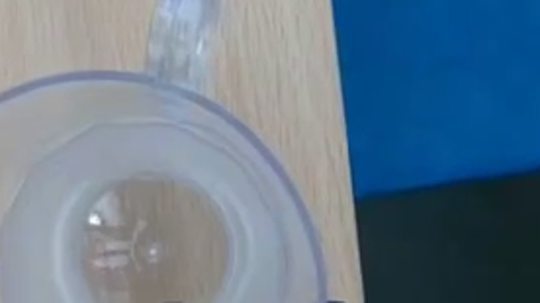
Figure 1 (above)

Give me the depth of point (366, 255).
32.4 centimeters
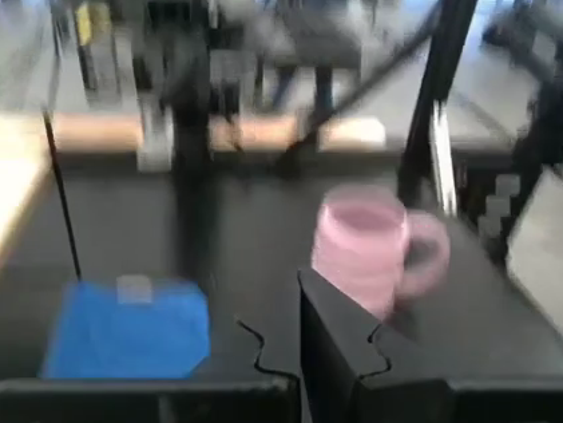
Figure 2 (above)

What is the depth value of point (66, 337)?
37.8 centimeters
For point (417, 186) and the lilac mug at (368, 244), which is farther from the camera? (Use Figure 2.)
Point (417, 186)
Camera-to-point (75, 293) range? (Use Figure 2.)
41.7 centimeters
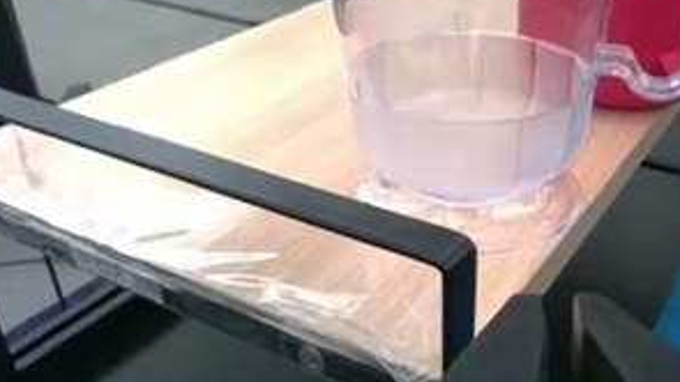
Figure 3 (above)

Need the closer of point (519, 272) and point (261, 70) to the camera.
Point (519, 272)
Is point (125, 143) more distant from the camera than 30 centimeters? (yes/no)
No
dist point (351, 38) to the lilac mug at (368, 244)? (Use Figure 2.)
85.0 centimeters
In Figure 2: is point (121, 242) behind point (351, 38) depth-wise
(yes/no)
No
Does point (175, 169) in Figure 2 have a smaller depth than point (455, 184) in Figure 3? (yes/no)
No
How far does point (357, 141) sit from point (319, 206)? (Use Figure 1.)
14.5 centimeters
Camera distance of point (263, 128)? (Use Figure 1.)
17.7 centimeters
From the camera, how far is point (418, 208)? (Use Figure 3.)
20.1 centimeters
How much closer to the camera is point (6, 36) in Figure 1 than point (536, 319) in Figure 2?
29.4 centimeters
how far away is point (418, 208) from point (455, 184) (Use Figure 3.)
1.8 centimeters
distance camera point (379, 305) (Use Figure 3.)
17.9 centimeters
